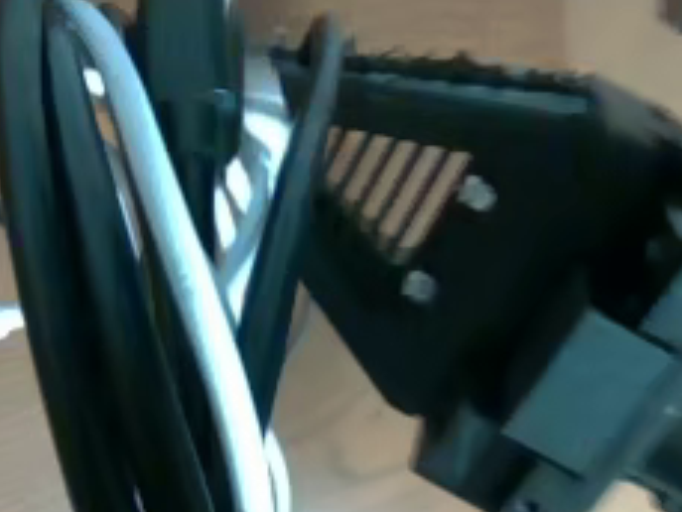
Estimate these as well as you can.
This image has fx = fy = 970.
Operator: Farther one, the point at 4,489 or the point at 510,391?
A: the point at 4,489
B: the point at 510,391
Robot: A: the point at 4,489
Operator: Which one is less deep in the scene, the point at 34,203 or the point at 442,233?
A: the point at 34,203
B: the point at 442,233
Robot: A: the point at 34,203
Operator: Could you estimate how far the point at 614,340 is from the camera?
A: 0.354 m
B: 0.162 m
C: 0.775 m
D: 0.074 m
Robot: B: 0.162 m
